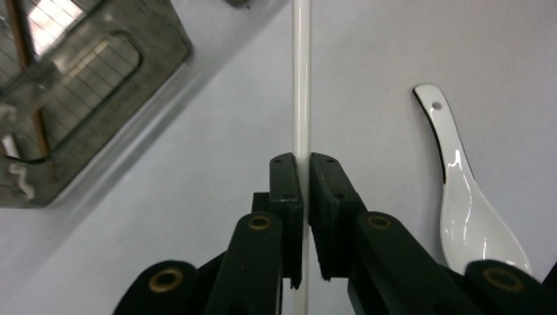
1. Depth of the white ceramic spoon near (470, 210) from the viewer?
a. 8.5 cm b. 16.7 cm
b
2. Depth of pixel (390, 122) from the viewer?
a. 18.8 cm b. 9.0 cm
a
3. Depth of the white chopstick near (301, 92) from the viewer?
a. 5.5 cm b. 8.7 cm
b
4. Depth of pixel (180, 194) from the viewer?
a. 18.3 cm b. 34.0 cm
a
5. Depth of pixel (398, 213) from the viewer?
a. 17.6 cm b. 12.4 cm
a
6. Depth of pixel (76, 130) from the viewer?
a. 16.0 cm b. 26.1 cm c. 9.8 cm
a
